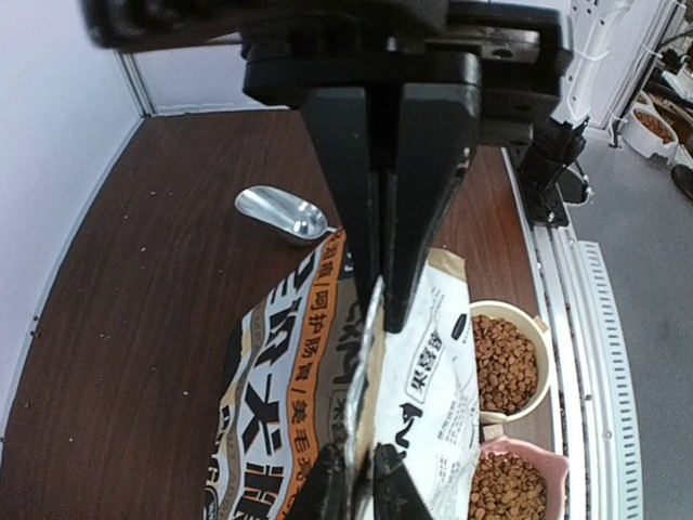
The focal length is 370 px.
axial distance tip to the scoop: 36.4 centimeters.
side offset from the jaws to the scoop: Left by 7.4 centimeters.
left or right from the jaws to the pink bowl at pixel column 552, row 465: Right.
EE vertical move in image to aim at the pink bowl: Down.
